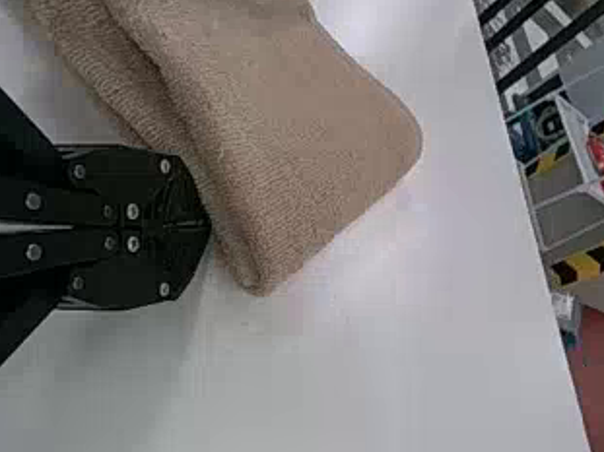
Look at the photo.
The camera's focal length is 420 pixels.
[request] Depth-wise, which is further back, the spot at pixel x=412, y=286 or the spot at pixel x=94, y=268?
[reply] spot at pixel x=412, y=286
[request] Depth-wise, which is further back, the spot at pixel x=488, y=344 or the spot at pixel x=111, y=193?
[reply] spot at pixel x=488, y=344
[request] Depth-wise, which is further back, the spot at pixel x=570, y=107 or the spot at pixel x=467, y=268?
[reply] spot at pixel x=570, y=107
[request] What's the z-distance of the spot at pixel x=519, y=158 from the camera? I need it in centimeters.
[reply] 232.8
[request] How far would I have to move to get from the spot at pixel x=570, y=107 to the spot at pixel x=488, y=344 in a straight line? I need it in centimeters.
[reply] 198.4
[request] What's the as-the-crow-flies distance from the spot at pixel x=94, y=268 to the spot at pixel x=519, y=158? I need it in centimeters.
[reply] 258.7
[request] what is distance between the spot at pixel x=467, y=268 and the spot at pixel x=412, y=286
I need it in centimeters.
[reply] 6.8
